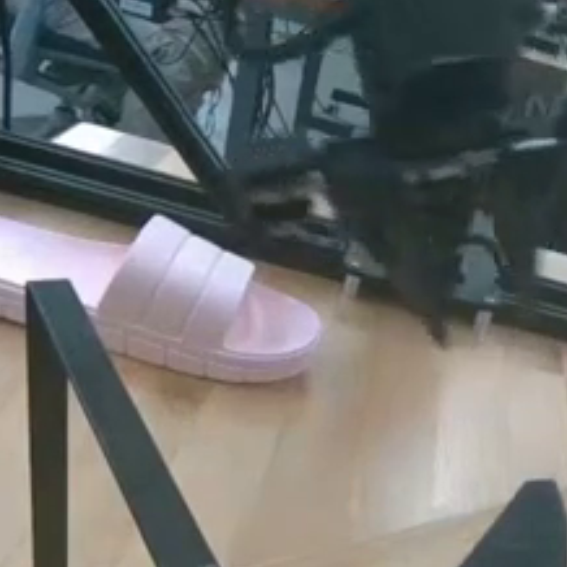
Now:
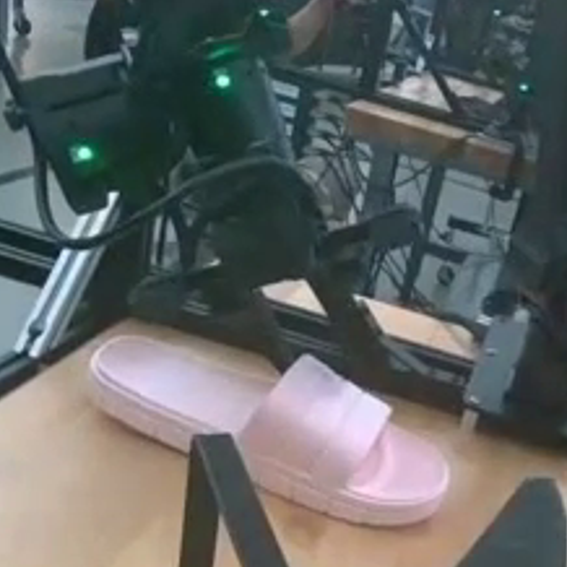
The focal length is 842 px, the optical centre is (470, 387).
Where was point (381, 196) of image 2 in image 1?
[256, 64]
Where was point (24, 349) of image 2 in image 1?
out of view
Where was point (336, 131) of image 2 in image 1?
out of view
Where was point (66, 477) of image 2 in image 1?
out of view
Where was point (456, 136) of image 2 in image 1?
out of view
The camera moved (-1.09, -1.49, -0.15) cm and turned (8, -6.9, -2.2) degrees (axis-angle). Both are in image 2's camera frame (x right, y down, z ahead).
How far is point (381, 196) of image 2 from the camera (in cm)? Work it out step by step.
Match in image 1: (256, 64)
Lens distortion: small
Without the rotation = (256, 64) rotated by (-8, 6.9, 2.2) degrees = (377, 193)
Parallax in x = 377 - 381 = -4 px, too small to triangulate
Estimated depth ≈ 193.4 cm
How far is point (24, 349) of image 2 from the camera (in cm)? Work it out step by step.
Match in image 1: out of view, so can't triangulate
Estimated depth ≈ 57.9 cm
